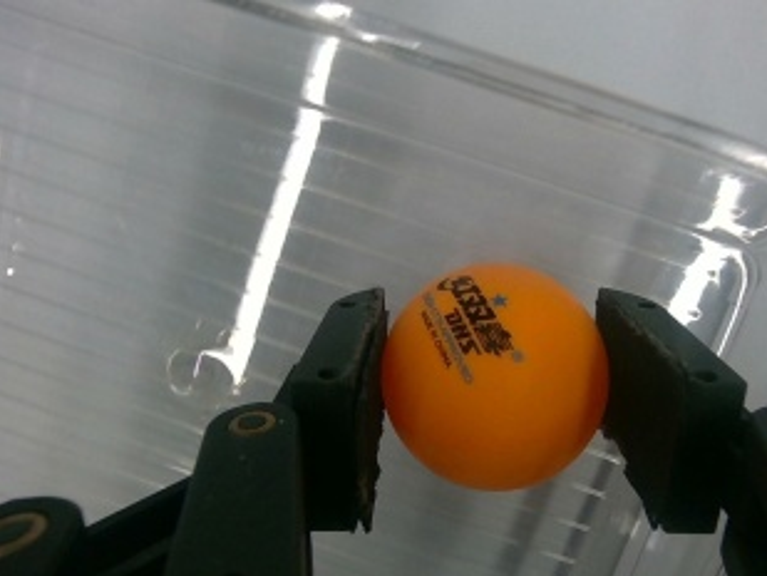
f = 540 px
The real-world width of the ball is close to 36 mm.
